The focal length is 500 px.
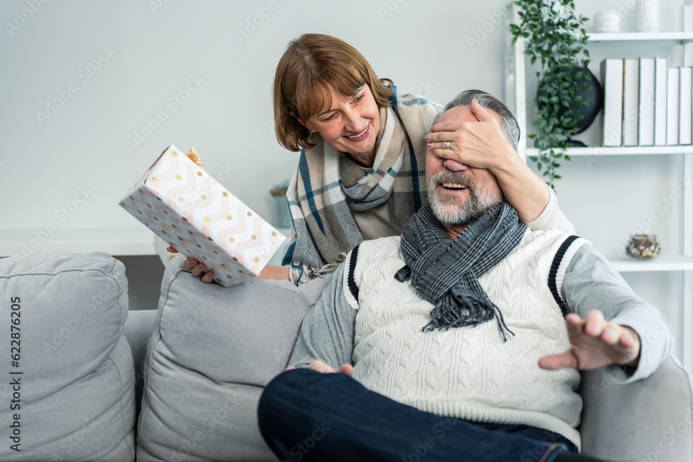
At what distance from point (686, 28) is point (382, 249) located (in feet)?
6.33

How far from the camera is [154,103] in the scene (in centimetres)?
239

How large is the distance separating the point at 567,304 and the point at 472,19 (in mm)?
1676

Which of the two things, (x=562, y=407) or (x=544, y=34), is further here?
(x=544, y=34)

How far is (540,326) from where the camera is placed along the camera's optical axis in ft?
3.43

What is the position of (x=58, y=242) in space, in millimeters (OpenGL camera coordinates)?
(-1260, -49, -2201)

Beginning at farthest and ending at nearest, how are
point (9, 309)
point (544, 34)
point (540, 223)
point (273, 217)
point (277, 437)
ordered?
point (273, 217) → point (544, 34) → point (540, 223) → point (9, 309) → point (277, 437)

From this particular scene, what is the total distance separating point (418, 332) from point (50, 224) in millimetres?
2138

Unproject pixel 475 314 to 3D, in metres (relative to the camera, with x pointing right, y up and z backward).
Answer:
(0.27, -0.18, -1.05)

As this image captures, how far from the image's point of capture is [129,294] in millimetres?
2592

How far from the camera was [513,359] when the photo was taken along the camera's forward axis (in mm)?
999

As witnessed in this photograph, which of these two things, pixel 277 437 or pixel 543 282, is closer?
pixel 277 437

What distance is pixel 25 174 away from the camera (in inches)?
96.7

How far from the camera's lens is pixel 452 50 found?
231 centimetres

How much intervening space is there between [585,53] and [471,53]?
0.49 m

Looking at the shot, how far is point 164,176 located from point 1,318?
47 cm

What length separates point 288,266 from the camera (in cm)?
157

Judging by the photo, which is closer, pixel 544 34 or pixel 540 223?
pixel 540 223

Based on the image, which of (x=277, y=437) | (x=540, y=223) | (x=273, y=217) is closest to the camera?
(x=277, y=437)

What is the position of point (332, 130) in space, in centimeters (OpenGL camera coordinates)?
(-4, 29, -145)

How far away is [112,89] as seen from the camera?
2.39 meters

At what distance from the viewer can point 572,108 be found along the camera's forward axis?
210cm

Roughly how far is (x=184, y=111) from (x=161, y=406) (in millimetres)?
1588
